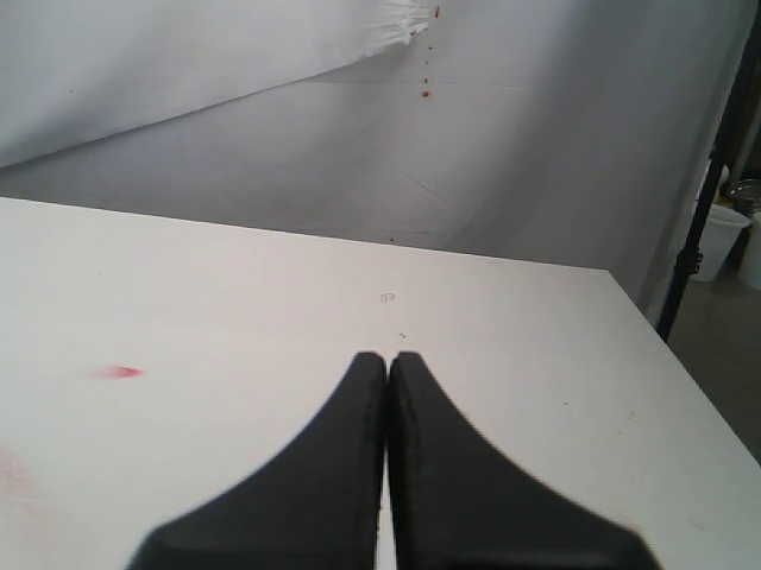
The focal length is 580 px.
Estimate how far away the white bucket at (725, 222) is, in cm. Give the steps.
Physical size ≈ 31.7 cm
Edges: (709, 280), (732, 210)
Apparent size = sqrt((732 - 709)^2 + (280 - 210)^2) = 74 px
Distance = focal length * physical size / apparent size = 580 * 31.7 / 74 = 248.5 cm
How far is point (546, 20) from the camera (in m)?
0.882
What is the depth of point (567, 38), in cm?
89.3
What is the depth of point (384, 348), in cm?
51.3
